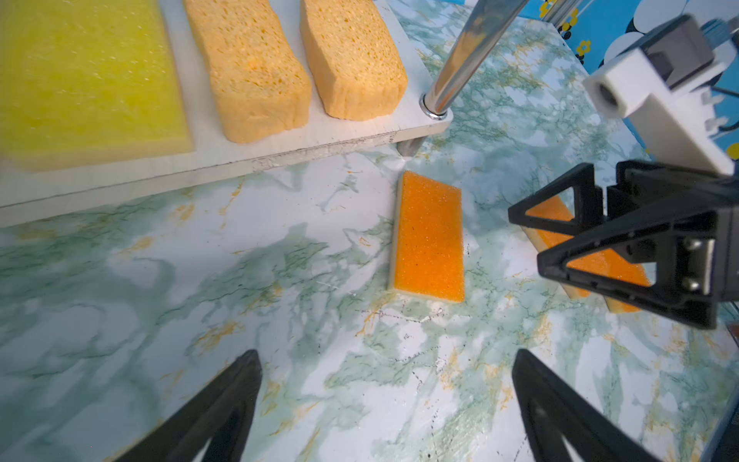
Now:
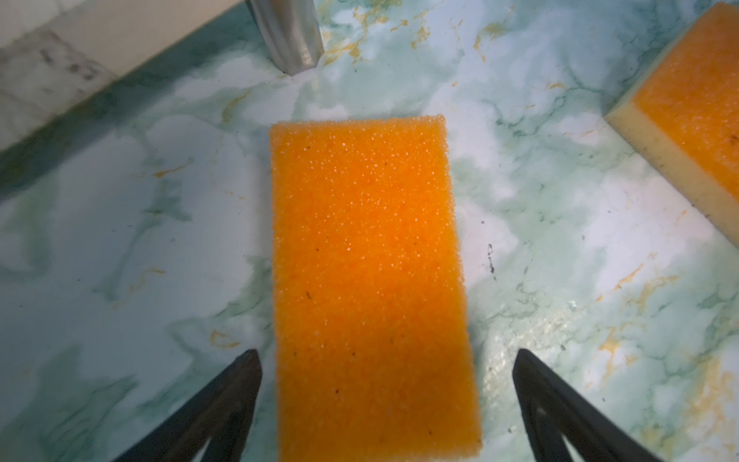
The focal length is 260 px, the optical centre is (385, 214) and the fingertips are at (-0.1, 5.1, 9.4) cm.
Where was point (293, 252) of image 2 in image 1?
[408, 213]
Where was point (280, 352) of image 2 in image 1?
[400, 244]
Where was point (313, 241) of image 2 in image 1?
[415, 212]
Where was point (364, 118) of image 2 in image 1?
[434, 179]
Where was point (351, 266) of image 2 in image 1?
[427, 225]
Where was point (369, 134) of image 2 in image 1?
[437, 185]
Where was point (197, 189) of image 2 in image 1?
[362, 182]
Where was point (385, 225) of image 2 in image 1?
[440, 215]
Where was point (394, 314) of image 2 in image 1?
[439, 246]
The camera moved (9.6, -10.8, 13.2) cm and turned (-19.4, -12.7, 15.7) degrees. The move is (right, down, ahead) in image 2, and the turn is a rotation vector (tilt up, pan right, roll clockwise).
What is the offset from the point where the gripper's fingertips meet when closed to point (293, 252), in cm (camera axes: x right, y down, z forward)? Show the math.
In image 1: (408, 213)
Lens distortion: small
Without the rotation = (408, 213) rotated by (19.4, 12.7, -15.7) degrees = (457, 104)
Disparity in x = 457 − 293 = 164 px
Pixels from centre = 457 − 385 = 72 px
Depth = (focal length × move right − pixels from centre × move ahead) ÷ disparity = (260 × 9.6 − 72 × 13.2) ÷ 164 = (2496 − 950.4) ÷ 164 = 1545.6 ÷ 164 = 9.4 cm
Right of the camera = (x − centre x) × depth ÷ focal length = (293 − 385) × 9.4 ÷ 260 = -3.3 cm
Down from the camera = (y − centre y) × depth ÷ focal length = (252 − 214) × 9.4 ÷ 260 = 1.4 cm
Offset = (right, down, depth) − fingertips = (-3.3, 1.4, 9.4) − (-0.1, 5.1, 9.4) = (-3.2, -3.7, 0.0) cm
Between the fingers? no
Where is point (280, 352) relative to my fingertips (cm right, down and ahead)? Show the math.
In image 1: (400, 244)
Lens distortion: small
Without the rotation = (400, 244) rotated by (19.4, 12.7, -15.7) degrees = (456, 141)
Disparity in y = 141 − 352 = -211 px
Pixels from centre = 141 − 214 = -73 px
Depth = (focal length × move down − pixels from centre × move ahead) ÷ disparity = (260 × (-10.8) − (-73) × 13.2) ÷ (-211) = (-2808 − (-963.6)) ÷ (-211) = -1844.4 ÷ (-211) = 8.7 cm
Right of the camera ≈ -3.6 cm
Down from the camera ≈ 4.4 cm
Offset = (right, down, depth) − fingertips = (-3.6, 4.4, 8.7) − (-0.1, 5.1, 9.4) = (-3.5, -0.7, -0.7) cm
Between the fingers? maybe
